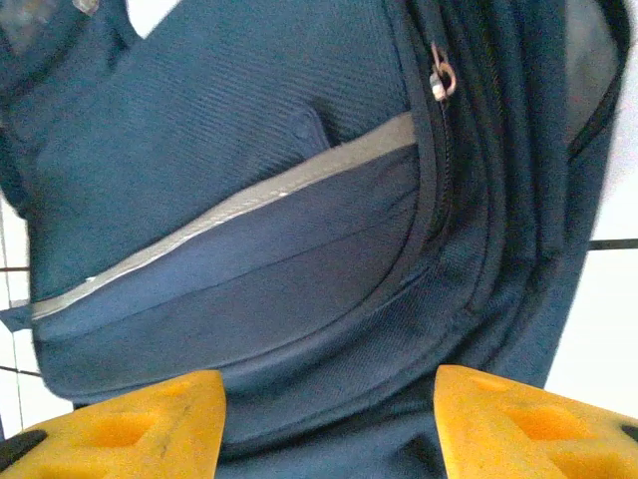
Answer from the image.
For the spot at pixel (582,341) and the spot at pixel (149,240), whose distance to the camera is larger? spot at pixel (149,240)
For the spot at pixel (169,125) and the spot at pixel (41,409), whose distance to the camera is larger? spot at pixel (41,409)
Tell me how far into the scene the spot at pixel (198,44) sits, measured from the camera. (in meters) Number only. 0.165
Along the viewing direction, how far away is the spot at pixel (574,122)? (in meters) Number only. 0.152
